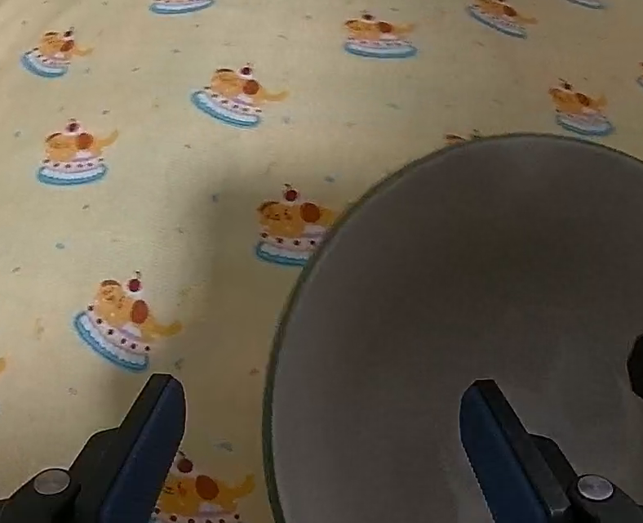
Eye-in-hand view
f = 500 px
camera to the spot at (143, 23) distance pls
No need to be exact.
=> 0.24 m
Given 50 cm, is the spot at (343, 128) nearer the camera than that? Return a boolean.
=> True
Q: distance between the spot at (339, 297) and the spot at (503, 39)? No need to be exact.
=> 0.22 m
